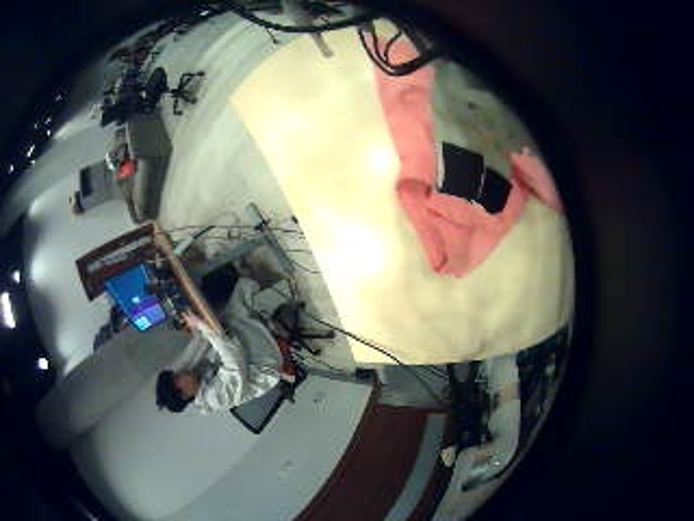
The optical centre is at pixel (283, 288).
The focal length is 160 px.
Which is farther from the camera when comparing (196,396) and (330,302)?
(330,302)

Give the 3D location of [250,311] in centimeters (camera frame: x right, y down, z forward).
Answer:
(-21.6, 14.7, 103.3)

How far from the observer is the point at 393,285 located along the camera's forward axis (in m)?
0.262

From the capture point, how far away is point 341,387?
155.6 centimetres

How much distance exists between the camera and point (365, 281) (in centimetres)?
29.4

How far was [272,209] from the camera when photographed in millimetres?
1224

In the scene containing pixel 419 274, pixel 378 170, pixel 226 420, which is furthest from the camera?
pixel 226 420

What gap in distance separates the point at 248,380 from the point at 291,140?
45.76 inches

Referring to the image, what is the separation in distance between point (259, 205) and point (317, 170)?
1.179 m

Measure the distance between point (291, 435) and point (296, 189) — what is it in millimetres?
1885

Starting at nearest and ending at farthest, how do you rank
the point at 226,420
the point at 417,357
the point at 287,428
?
the point at 417,357, the point at 287,428, the point at 226,420

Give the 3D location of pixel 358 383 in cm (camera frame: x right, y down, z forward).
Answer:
(81.5, 102.5, 150.8)

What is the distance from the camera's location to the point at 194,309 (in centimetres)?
93.7

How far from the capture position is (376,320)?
0.319 metres

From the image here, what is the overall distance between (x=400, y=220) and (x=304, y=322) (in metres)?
1.513

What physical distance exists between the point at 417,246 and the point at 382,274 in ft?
0.262

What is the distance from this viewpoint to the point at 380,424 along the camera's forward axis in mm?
1035

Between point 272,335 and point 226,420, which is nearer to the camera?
point 272,335

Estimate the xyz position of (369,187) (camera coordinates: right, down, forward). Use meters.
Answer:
(0.134, -0.158, 0.209)

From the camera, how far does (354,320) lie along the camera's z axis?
0.354 m

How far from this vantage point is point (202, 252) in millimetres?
2171

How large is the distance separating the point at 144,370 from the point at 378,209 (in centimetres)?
219.7

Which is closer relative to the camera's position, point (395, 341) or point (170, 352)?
point (395, 341)
